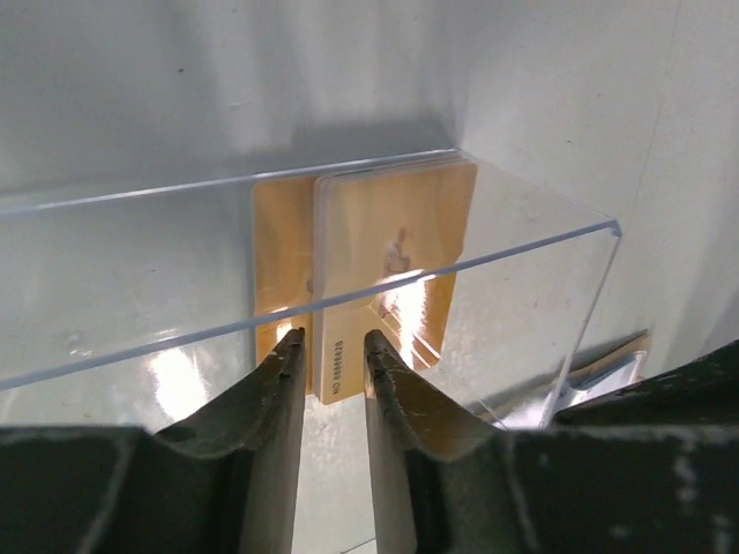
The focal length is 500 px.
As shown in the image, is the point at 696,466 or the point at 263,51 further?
the point at 263,51

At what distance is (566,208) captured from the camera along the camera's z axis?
0.198 m

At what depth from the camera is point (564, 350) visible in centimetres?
28.1

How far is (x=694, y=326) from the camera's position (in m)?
0.359

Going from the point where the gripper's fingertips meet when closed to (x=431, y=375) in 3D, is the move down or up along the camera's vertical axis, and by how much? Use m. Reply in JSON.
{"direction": "down", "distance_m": 0.026}

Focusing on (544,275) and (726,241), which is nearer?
(544,275)

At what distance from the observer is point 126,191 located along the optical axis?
12.0cm

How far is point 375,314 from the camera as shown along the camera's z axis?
17.2 centimetres

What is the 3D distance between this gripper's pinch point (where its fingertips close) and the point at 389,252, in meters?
0.035

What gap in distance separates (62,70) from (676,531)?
0.410 ft

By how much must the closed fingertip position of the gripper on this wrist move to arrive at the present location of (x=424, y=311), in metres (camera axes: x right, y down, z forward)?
(0.030, -0.007, 0.034)

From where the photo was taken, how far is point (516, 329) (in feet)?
0.807

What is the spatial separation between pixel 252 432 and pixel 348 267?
0.089 meters

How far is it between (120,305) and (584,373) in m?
0.265

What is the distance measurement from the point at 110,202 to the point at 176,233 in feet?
0.061

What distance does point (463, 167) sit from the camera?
0.539ft

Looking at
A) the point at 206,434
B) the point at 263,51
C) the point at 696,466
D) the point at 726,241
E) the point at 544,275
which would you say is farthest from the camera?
the point at 726,241

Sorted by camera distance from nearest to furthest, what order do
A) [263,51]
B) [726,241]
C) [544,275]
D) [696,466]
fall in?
[696,466] → [263,51] → [544,275] → [726,241]

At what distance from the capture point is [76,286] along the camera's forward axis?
126mm

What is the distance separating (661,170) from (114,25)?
23.3cm

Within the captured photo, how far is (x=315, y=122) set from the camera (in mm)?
138

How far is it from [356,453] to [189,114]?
0.555 ft

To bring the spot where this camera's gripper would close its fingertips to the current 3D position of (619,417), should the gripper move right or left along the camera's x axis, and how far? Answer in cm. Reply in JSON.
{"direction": "right", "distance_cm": 7.9}

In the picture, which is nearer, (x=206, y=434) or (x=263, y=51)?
(x=206, y=434)

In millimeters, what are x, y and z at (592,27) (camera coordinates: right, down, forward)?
(76, -85, 172)

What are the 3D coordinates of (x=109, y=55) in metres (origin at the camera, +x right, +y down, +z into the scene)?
(-0.057, -0.048, 0.104)

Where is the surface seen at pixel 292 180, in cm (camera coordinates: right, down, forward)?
(-2.2, -2.8, 14.2)
